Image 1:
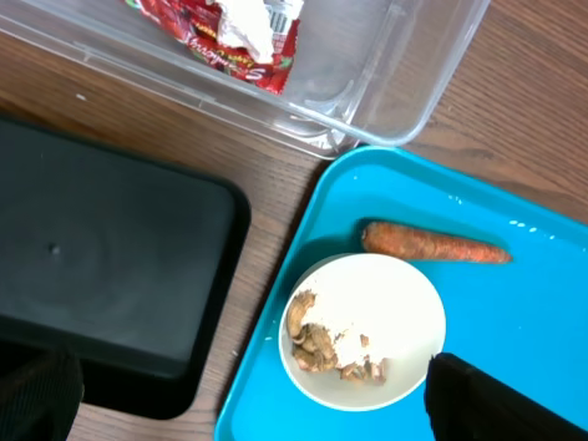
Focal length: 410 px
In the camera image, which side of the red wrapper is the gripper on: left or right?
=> right
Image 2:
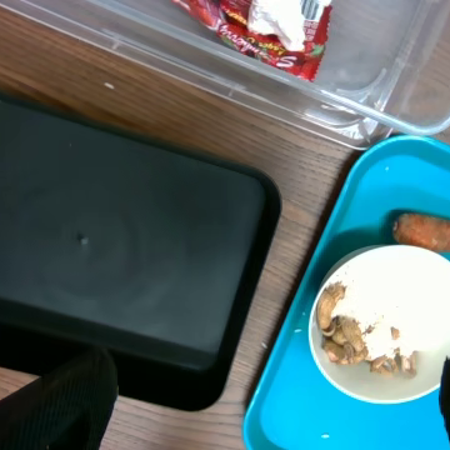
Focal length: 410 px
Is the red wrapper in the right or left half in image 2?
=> right
